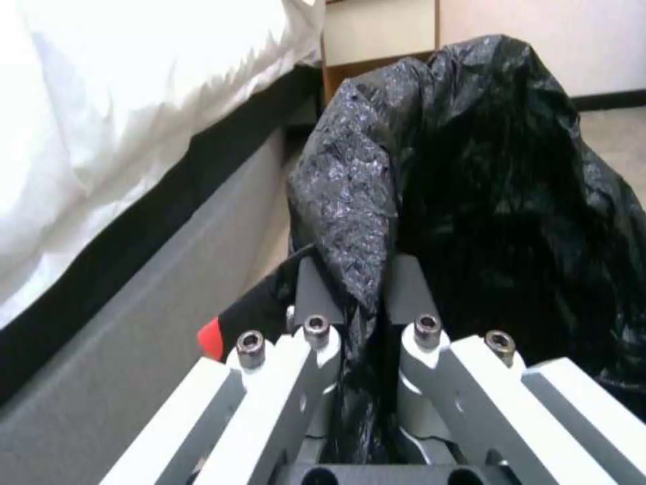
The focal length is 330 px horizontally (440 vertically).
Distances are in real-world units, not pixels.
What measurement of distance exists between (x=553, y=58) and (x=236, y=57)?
1.22 meters

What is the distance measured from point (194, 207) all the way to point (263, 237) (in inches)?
12.37

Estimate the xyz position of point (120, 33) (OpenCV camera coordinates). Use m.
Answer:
(-0.262, -0.206, 0.421)

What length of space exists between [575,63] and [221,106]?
1.33 m

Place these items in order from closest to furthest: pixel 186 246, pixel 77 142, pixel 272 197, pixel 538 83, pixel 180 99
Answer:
pixel 538 83, pixel 77 142, pixel 180 99, pixel 186 246, pixel 272 197

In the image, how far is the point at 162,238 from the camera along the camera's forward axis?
0.57m

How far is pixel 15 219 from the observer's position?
0.30m

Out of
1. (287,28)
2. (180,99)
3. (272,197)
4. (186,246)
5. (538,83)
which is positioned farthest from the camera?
(272,197)

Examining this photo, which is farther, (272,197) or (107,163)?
(272,197)

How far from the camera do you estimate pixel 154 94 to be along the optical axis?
46.2cm

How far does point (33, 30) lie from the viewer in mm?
327

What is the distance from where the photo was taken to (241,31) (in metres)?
0.69

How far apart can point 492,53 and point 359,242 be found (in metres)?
0.12

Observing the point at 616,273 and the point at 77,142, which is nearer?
the point at 616,273

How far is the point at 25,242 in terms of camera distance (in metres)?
0.31

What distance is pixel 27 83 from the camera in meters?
0.32

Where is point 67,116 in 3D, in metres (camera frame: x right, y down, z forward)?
(-0.278, -0.106, 0.355)

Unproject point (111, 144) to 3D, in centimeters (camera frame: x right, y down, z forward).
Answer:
(-26.5, -9.6, 40.9)

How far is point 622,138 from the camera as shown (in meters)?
1.11

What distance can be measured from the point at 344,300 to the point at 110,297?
494 mm

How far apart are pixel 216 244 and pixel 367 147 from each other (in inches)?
23.86

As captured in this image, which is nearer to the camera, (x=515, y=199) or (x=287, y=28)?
(x=515, y=199)

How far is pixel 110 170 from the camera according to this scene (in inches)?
16.33
